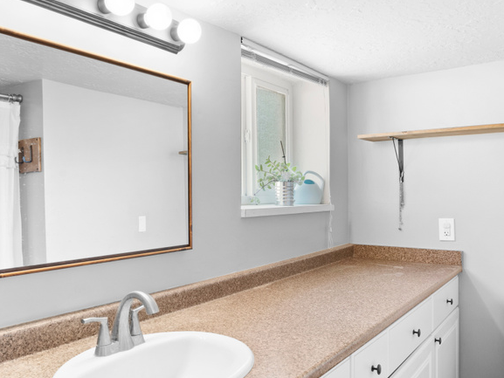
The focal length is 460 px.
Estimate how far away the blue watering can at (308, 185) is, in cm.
254.1
